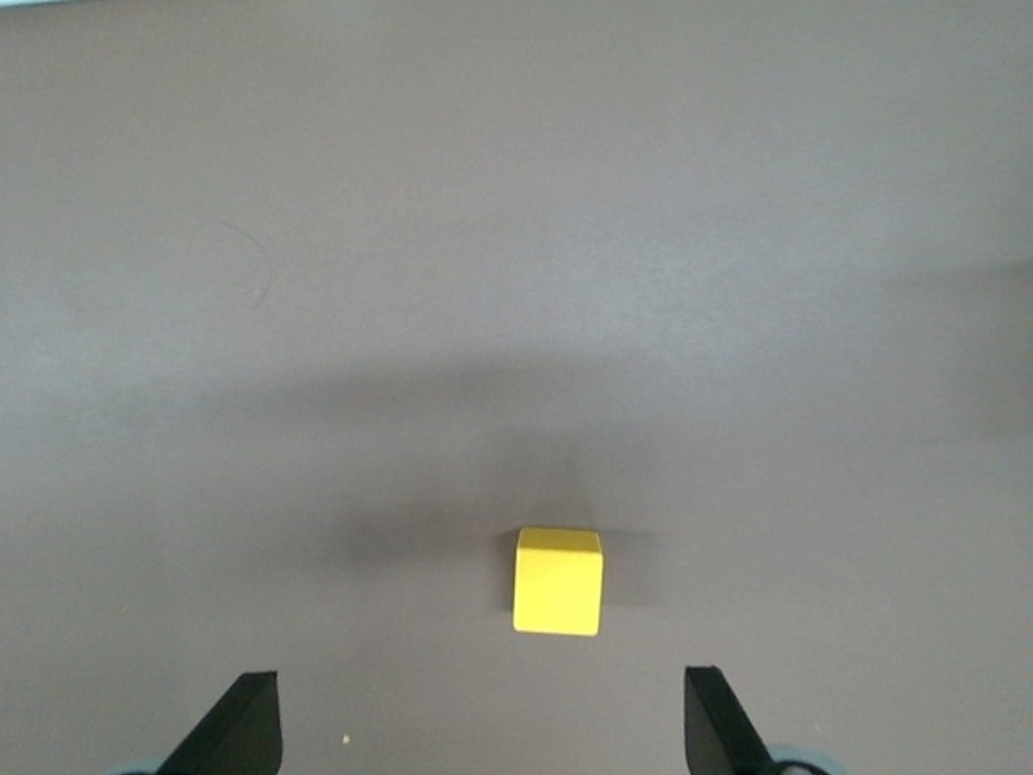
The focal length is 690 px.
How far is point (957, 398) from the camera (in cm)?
41.6
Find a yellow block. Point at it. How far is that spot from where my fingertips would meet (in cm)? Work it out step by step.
Where the fingertips would meet: at (482, 681), depth ≈ 16.4 cm
Yellow block: at (556, 560), depth ≈ 39.4 cm
Forward = object depth - fingertip depth = 39.4 - 16.4 = 23.0 cm
Right of the fingertips ≈ 2.7 cm
Down from the fingertips ≈ 1.4 cm
Total distance = √(forward² + right² + down²) = √(23.0² + 2.7² + 1.4²) = 23.2 cm
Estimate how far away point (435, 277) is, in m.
0.425
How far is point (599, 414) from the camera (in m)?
0.430
